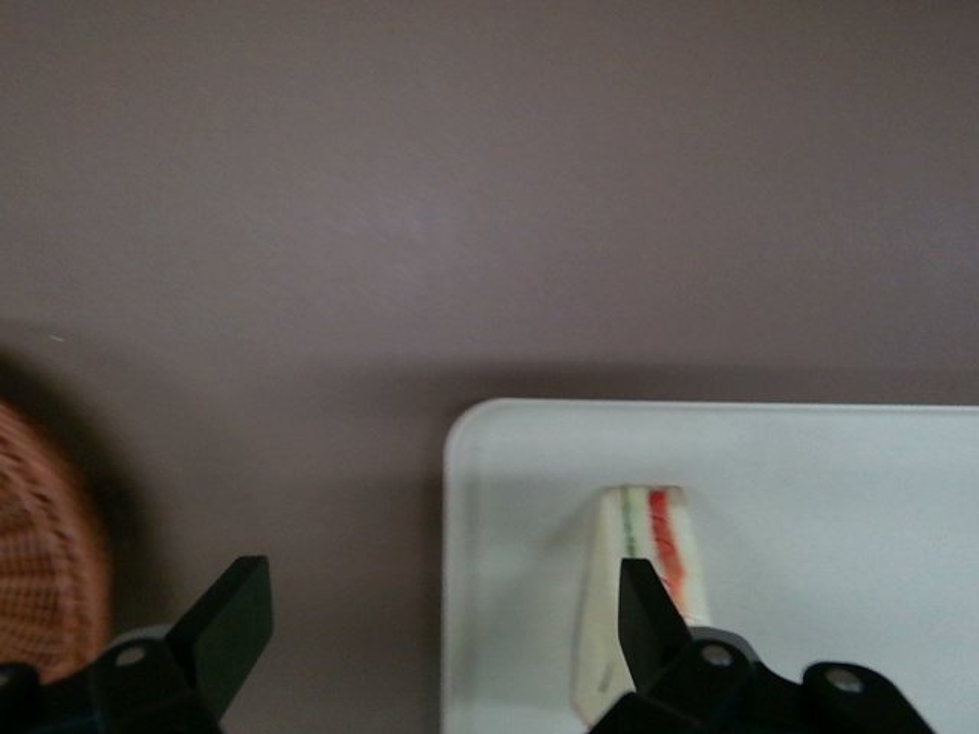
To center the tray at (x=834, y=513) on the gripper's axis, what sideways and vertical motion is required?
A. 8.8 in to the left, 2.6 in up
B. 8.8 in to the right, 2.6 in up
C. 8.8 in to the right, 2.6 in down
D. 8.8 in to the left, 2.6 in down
C
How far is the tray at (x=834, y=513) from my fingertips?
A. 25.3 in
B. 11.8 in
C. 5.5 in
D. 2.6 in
B
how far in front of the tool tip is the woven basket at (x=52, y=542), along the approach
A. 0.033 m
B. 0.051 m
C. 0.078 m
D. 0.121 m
D
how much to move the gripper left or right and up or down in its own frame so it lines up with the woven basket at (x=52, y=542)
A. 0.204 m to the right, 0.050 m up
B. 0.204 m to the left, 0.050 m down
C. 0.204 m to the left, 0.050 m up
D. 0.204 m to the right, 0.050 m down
B
